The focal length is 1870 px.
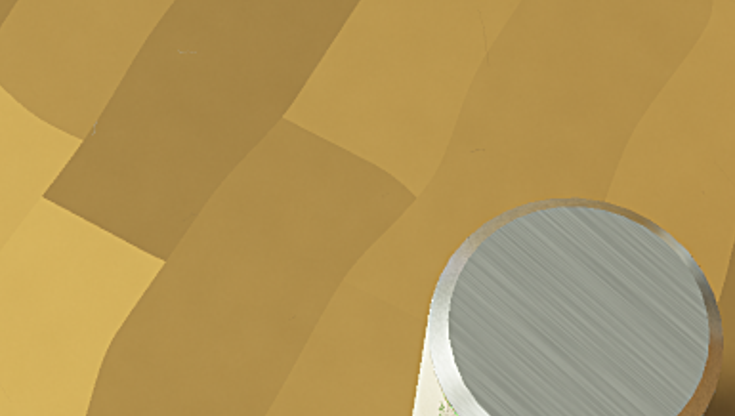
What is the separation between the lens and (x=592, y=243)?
416 mm

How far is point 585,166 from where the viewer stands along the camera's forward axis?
559mm

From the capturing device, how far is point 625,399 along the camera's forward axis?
40.1 centimetres

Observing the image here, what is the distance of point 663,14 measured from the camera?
0.582 meters

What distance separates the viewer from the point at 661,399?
401 millimetres

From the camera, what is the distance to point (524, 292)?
0.410m

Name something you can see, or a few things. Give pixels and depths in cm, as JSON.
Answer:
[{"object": "can", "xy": [556, 390], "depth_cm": 40.1}]

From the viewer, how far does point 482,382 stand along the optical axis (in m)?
0.402

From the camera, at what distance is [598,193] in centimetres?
55.6
